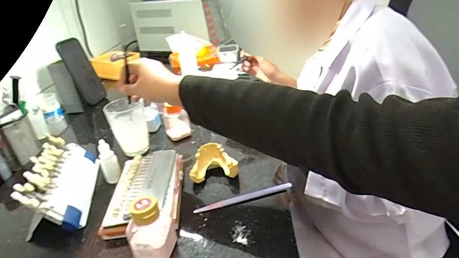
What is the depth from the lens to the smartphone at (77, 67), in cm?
76.4
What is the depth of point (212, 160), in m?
0.44
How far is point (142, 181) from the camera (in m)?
0.41
